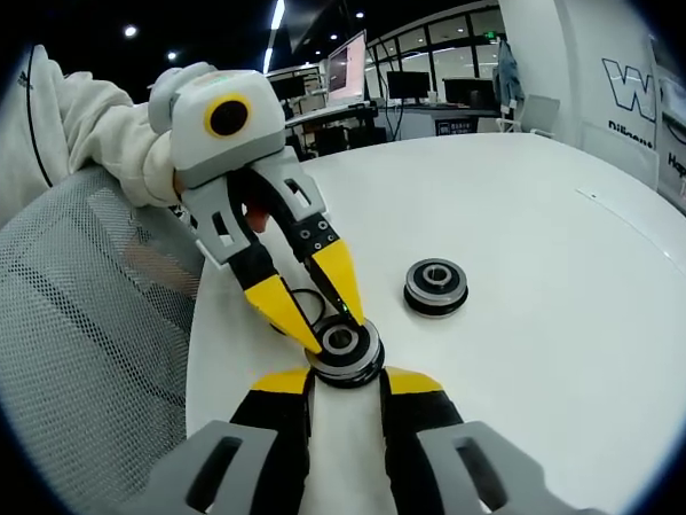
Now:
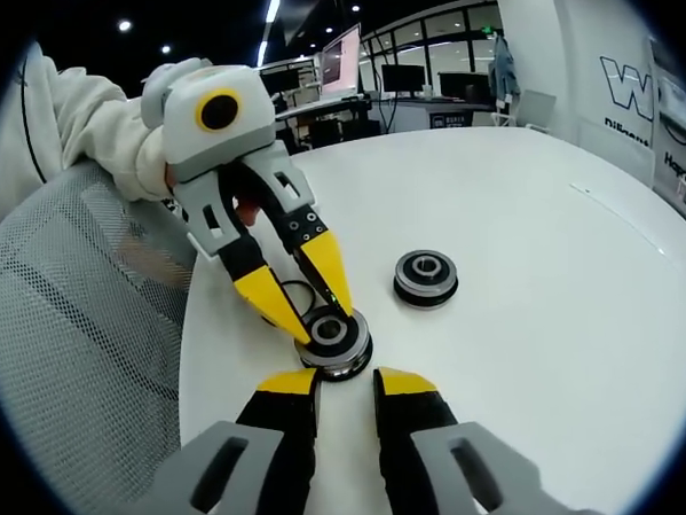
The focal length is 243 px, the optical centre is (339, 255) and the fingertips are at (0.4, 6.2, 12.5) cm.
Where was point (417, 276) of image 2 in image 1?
[428, 285]
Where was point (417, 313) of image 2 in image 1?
[427, 322]
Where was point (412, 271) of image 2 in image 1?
[423, 280]
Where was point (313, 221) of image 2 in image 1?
[324, 230]
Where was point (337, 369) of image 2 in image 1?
[349, 378]
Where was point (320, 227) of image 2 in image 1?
[331, 236]
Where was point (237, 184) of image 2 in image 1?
[247, 190]
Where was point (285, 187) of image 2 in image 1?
[296, 194]
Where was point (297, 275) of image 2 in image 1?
[307, 284]
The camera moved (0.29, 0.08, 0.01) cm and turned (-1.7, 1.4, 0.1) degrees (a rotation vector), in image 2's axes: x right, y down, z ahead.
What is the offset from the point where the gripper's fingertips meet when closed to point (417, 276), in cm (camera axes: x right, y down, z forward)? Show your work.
In image 1: (428, 285)
Lens distortion: small
Without the rotation = (428, 285) rotated by (1.7, -1.4, -0.1) degrees = (421, 277)
Disparity in x = 421 - 417 = 4 px, too small to triangulate
Depth by eye ~ 14.9 cm
Right of the camera ~ 4.9 cm
Down from the camera ~ 1.4 cm
Offset = (right, down, depth) - fingertips = (4.9, 1.4, 14.9) - (0.4, 6.2, 12.5) = (4.5, -4.8, 2.4) cm
Between the fingers? no
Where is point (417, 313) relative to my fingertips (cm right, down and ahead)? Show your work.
In image 1: (427, 322)
Lens distortion: small
Without the rotation = (427, 322) rotated by (1.7, -1.4, -0.1) degrees = (420, 314)
Disparity in x = 420 - 417 = 3 px, too small to triangulate
Depth by eye ~ 14.7 cm
Right of the camera ~ 5.0 cm
Down from the camera ~ 3.7 cm
Offset = (right, down, depth) - fingertips = (5.0, 3.7, 14.7) - (0.4, 6.2, 12.5) = (4.6, -2.5, 2.2) cm
Between the fingers? no
